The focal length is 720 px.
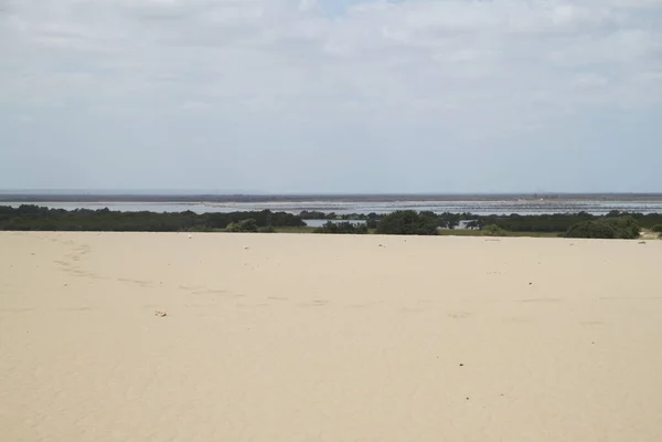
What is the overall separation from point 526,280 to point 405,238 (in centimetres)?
994

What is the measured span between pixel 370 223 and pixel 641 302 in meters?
22.4

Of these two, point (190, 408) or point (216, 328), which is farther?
point (216, 328)

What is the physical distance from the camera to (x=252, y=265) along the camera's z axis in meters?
13.4

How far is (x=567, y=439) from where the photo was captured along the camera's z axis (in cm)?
426

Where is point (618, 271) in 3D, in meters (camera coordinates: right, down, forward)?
(4.91, 0.86, 12.38)

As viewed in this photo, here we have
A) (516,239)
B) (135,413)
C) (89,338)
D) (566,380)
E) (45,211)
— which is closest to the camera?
(135,413)

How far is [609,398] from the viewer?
498cm

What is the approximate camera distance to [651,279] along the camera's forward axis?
37.2 feet

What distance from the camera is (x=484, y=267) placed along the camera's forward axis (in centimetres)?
1302

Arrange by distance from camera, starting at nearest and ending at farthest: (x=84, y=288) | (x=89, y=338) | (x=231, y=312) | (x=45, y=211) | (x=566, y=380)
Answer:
(x=566, y=380) < (x=89, y=338) < (x=231, y=312) < (x=84, y=288) < (x=45, y=211)

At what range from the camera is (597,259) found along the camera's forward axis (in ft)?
48.0

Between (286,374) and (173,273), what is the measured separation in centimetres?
682

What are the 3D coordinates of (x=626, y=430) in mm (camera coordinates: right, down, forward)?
(1793, 1270, 4402)

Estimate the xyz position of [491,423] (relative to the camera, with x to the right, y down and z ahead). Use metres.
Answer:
(0.99, 1.25, 4.49)

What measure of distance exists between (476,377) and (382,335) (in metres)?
1.61

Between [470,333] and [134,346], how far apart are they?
125 inches

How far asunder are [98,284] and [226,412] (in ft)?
21.3

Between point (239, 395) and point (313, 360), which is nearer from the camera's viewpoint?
point (239, 395)

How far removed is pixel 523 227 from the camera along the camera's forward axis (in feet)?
108

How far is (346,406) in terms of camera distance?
4797 mm

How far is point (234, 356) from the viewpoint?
20.0ft

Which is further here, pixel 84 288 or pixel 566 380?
pixel 84 288
